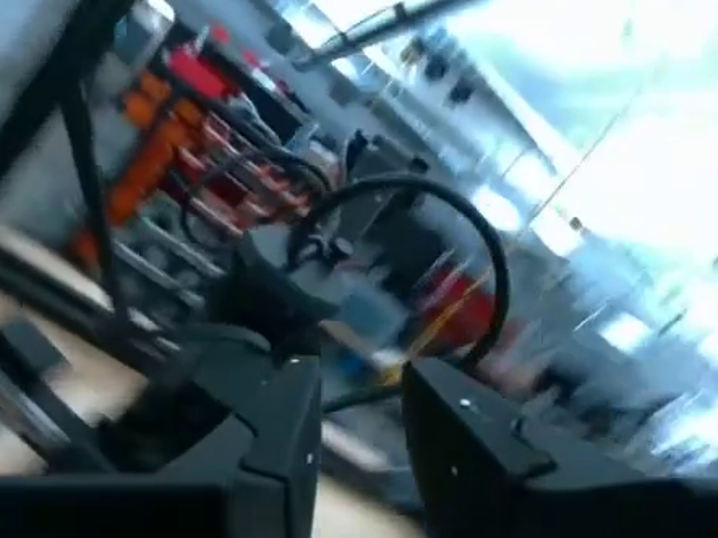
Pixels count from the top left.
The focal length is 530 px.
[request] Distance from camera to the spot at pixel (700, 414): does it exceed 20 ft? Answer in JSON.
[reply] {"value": false}
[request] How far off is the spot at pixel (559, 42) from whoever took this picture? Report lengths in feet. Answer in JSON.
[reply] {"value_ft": 10.3}
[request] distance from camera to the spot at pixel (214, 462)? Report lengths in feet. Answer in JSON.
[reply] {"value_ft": 0.2}
